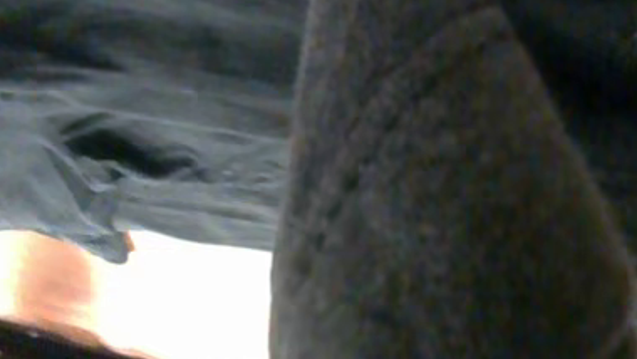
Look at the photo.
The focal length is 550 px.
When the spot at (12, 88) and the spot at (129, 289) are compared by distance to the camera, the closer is the spot at (12, 88).
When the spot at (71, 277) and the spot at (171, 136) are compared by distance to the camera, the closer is the spot at (171, 136).
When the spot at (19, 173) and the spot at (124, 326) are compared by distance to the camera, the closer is the spot at (19, 173).
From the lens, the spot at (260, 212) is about 24.3 cm away.
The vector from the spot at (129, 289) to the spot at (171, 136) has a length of 16.1 cm.
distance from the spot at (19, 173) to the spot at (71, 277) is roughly 10.4 cm
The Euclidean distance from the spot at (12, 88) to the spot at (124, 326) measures 23.2 cm.
